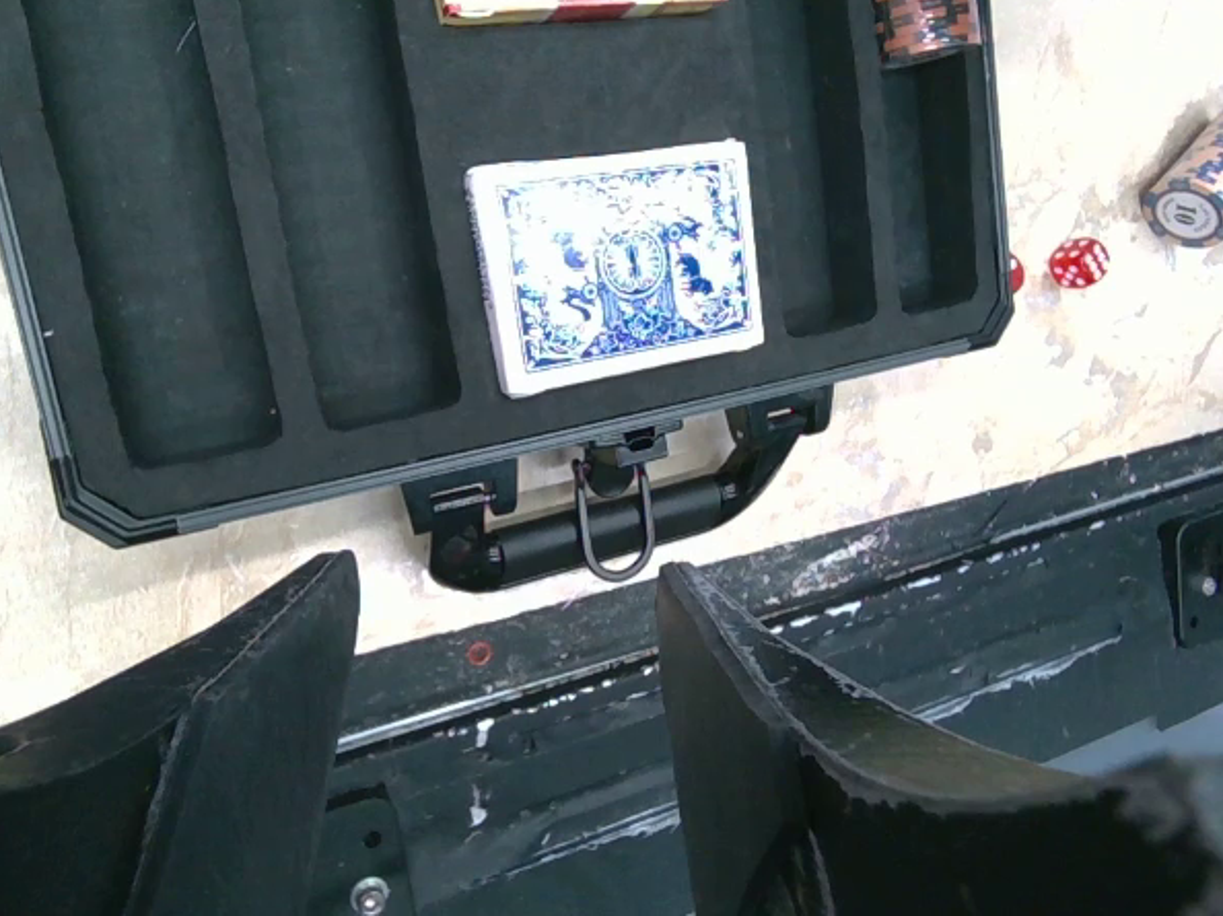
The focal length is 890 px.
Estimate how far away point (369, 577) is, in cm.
31.5
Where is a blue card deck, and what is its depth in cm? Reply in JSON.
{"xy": [614, 231], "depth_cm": 26.9}
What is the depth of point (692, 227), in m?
0.279
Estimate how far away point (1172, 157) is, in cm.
44.4
